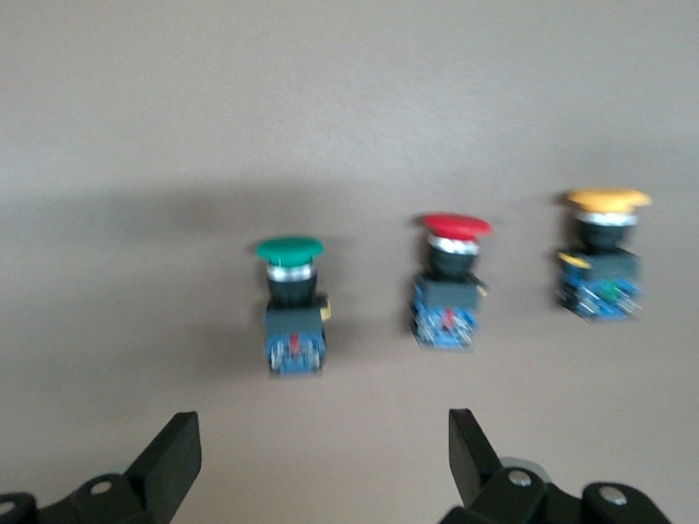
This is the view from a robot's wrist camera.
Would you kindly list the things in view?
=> Green, red and yellow push buttons, black gripper fingers, plain pale surface
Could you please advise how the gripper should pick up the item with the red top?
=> Grip its body gently from both sides, without pressing the cap
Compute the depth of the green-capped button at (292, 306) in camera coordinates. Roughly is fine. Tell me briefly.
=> Roughly 247 mm.
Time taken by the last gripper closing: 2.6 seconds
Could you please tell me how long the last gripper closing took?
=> The last gripper closing took 2.6 seconds.
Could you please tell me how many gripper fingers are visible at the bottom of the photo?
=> Two gripper fingers
